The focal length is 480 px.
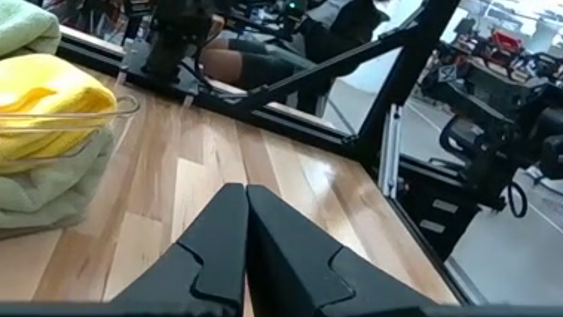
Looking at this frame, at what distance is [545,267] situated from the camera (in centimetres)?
365.0

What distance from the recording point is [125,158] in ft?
1.676

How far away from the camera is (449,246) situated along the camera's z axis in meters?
0.946

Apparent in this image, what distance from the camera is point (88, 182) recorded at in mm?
370

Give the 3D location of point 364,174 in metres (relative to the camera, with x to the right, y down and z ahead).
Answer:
(0.131, 0.025, 0.813)

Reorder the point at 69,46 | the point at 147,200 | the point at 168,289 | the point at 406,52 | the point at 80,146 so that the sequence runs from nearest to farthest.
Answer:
the point at 168,289, the point at 80,146, the point at 147,200, the point at 69,46, the point at 406,52

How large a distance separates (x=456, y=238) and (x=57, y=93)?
0.800 m

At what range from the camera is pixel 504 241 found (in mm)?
3769

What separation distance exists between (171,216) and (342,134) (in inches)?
18.89

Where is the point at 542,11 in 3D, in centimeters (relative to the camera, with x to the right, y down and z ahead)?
(225.1, -129.0, 446.5)

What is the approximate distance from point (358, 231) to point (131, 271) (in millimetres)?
319

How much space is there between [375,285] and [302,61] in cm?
203.9

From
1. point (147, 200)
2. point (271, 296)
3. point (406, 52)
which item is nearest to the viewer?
point (271, 296)

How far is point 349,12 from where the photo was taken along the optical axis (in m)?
2.085

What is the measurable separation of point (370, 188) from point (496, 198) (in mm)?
307

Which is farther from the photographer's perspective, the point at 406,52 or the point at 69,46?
the point at 406,52

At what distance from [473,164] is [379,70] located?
0.259 meters

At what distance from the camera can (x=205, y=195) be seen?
1.702 feet

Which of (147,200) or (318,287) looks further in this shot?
(147,200)

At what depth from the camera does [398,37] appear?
777 millimetres

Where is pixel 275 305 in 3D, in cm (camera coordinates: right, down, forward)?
(-0.1, 2.4, 8.0)

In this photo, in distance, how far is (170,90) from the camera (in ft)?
2.399

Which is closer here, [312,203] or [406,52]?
[312,203]
